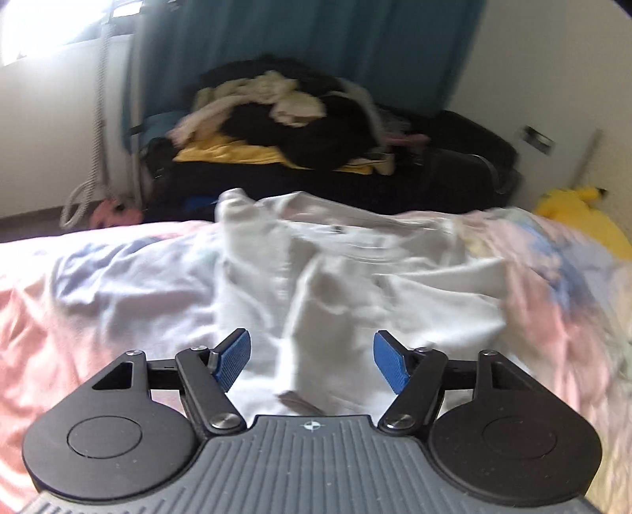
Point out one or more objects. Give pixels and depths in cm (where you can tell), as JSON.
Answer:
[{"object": "dark suitcase", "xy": [454, 166], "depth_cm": 89.7}, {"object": "white T-shirt", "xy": [355, 276], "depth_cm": 30.2}, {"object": "yellow plush toy", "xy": [581, 213]}]

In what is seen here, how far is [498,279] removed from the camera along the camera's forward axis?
0.293 meters

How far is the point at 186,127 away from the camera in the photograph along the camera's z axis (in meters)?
0.804

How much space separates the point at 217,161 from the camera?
0.774 m

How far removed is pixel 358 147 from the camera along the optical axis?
3.177ft

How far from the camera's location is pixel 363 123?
981mm

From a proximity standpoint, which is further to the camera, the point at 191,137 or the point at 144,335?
the point at 191,137

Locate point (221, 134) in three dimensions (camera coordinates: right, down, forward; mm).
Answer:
(-298, -427, 874)

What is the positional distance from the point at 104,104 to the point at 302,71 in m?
0.739

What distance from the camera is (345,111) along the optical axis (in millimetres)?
937

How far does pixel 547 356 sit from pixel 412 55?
1.538m

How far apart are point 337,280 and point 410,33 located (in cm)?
152.1

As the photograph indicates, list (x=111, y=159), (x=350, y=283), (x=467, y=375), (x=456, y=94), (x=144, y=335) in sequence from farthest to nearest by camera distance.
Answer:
(x=456, y=94)
(x=111, y=159)
(x=350, y=283)
(x=144, y=335)
(x=467, y=375)

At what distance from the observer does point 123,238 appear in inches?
10.11

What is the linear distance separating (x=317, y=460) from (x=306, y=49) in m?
1.400

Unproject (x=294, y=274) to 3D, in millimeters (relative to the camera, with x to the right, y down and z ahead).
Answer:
(-15, 9, 257)

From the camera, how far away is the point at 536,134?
1.038 meters

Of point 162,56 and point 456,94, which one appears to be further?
point 456,94
